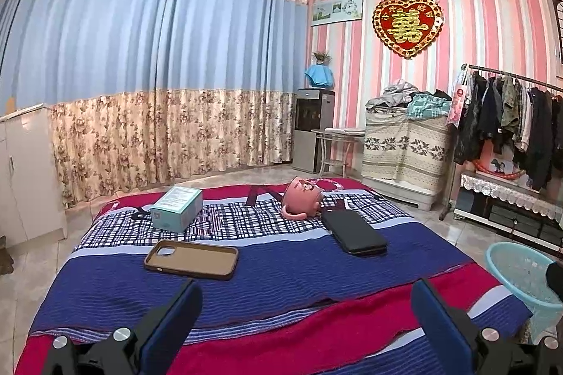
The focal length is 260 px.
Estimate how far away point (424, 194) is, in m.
2.054
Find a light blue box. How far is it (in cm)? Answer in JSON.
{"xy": [177, 208], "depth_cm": 43.5}
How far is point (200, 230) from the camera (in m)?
0.456
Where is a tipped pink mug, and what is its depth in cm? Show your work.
Position in the image: (303, 198)
Endpoints: (283, 196), (321, 203)
Span in the image = sqrt((321 - 283)**2 + (203 - 196)**2) = 39 px
True span ~ 8.1 cm
Depth = focal length * true span / span in the image = 260 * 8.1 / 39 = 54.0 cm
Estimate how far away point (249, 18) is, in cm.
223.3
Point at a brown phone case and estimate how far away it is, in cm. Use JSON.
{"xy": [192, 260], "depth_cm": 36.8}
